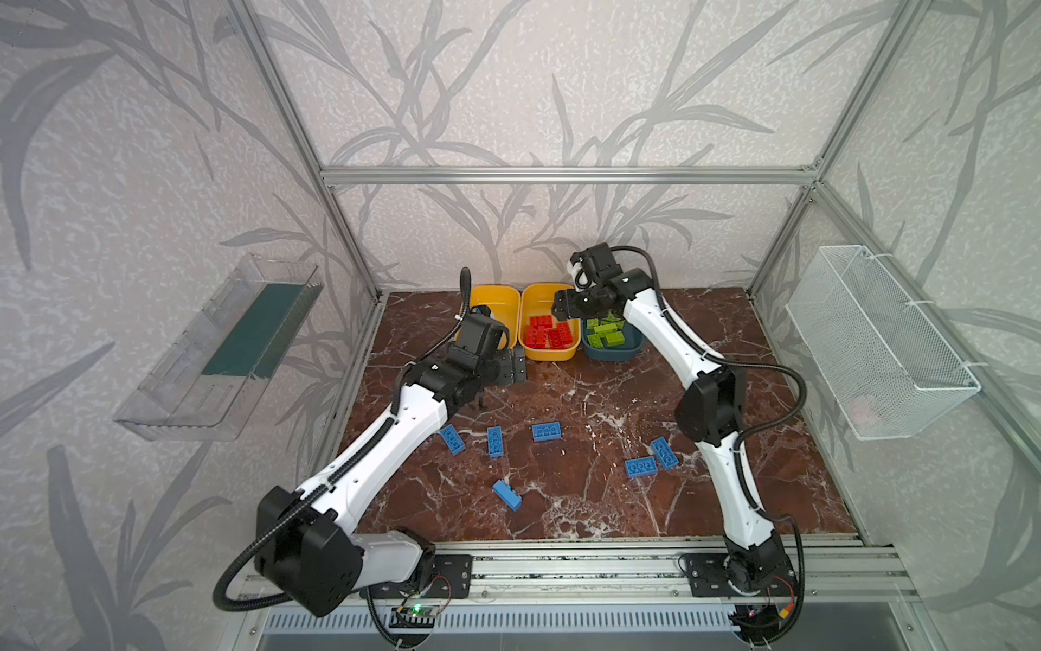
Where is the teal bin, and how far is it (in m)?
(623, 353), 1.077 m
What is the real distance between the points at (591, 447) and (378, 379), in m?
0.571
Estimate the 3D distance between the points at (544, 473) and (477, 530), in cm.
17.7
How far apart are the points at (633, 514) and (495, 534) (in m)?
0.285
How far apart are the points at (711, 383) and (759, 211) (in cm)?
70.3
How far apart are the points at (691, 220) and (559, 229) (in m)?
0.361
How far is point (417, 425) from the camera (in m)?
0.496
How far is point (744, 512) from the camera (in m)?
0.640
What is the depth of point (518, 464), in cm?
89.2
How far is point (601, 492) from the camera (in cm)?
85.4
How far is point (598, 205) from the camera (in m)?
1.053
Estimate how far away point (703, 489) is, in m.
0.860
